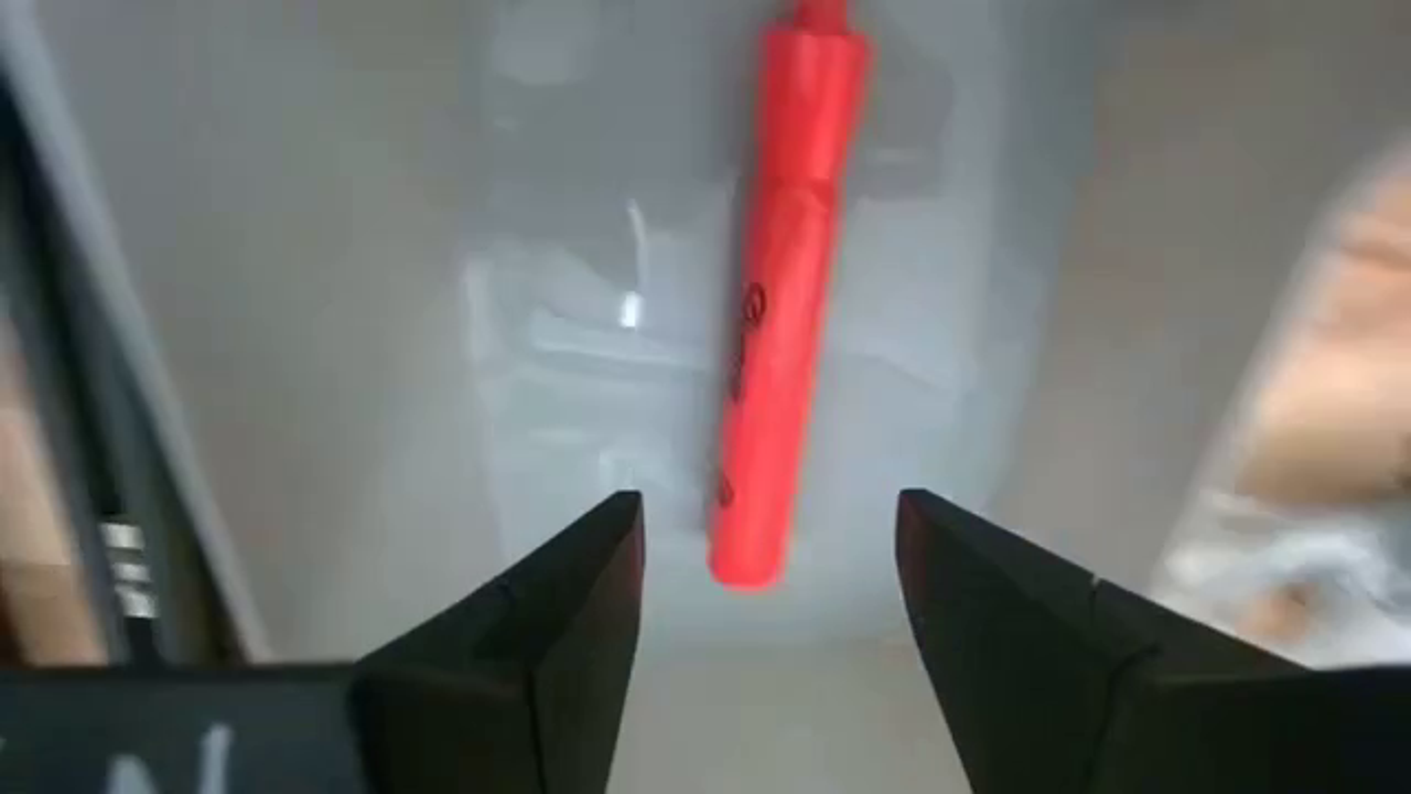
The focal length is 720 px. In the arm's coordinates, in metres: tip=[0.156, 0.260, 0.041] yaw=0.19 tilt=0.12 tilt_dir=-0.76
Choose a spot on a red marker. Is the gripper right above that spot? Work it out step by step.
Red marker: at (816, 51)
Where the gripper would land: (746, 408)
Offset right in the picture ≈ 0.011 m
Offset up in the picture ≈ 0.066 m
Picture right, in the arm's axes = (cos(yaw), sin(yaw)) = (cos(0.19), sin(0.19)) = (0.982, 0.189)
Picture up, in the arm's axes = (-sin(yaw), cos(yaw)) = (-0.189, 0.982)
Move = offset right × picture right + offset up × picture up = 0.011 × (0.982, 0.189) + 0.066 × (-0.189, 0.982) = (-0.002, 0.067) m
Target = tip + move = (0.156, 0.260) + (-0.002, 0.067) = (0.154, 0.327) m
Distance to move = √((-0.002)² + 0.067²) = 0.067 m
Lined up (within 0.02 m)? 0.067 ≥ 0.02, so no
